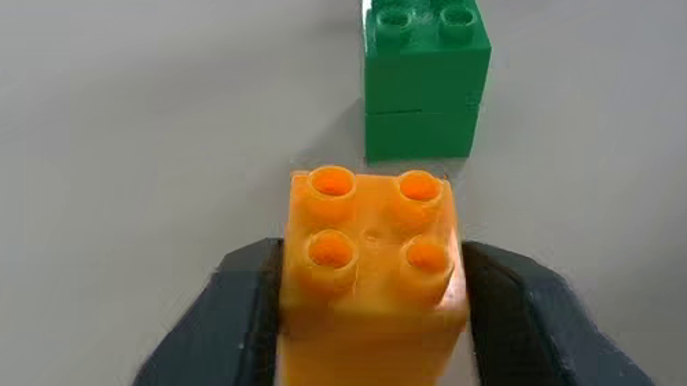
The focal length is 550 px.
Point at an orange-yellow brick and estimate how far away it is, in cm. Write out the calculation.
Position in the image: (371, 301)
Opposite edges: (282, 282), (465, 290)
Size in pixels = sqrt((465 - 282)^2 + (290 - 282)^2) = 183 px
Real size: about 3.1 cm
Distance from the camera = focal length * real size / size in pixels = 550 * 3.1 / 183 = 9.3 cm
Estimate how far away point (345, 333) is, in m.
0.094
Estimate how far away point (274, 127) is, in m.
0.176
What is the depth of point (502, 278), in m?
0.086
